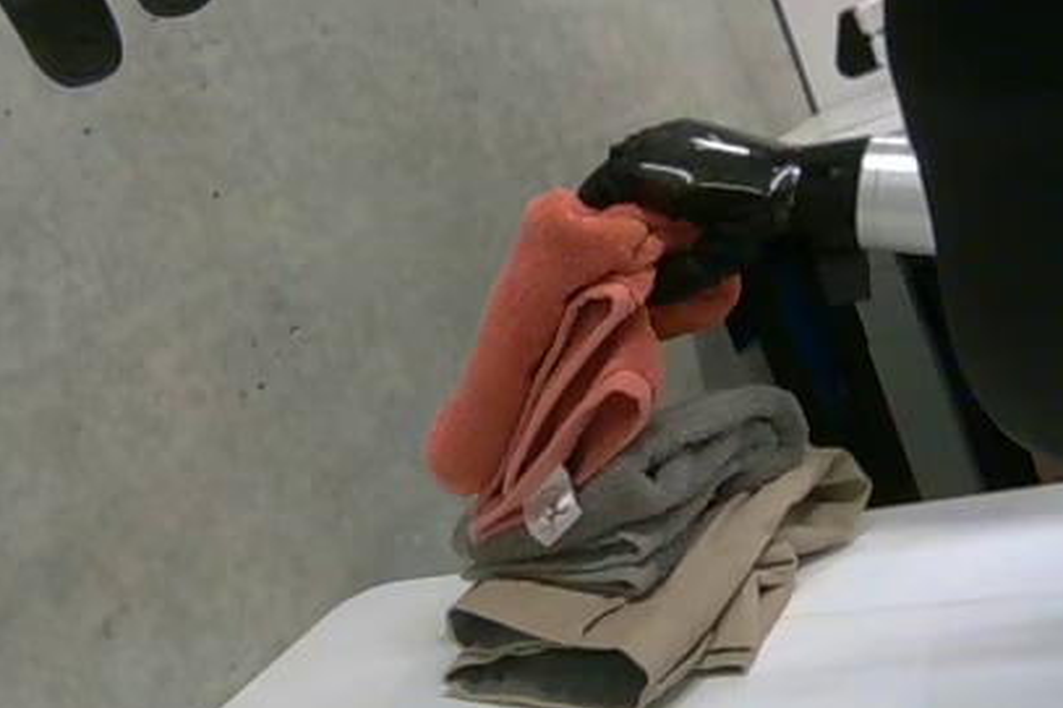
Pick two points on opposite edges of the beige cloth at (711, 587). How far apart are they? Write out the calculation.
True span ≈ 27.5 cm
Endpoints: (453, 691), (858, 529)
Span in pixels = sqrt((858 - 453)^2 + (691 - 529)^2) = 436 px
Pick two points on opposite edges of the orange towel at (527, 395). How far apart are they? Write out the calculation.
True span ≈ 20.6 cm
Endpoints: (455, 492), (659, 218)
Span in pixels = sqrt((659 - 455)^2 + (492 - 218)^2) = 342 px
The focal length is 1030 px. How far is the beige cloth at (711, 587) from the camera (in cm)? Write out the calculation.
Depth = focal length * true span / span in pixels = 1030 * 27.5 / 436 = 65.0 cm
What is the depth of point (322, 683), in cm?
77.0
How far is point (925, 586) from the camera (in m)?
0.565
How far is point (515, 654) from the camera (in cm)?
62.9
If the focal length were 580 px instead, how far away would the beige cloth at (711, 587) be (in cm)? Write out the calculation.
Depth = focal length * true span / span in pixels = 580 * 27.5 / 436 = 36.6 cm
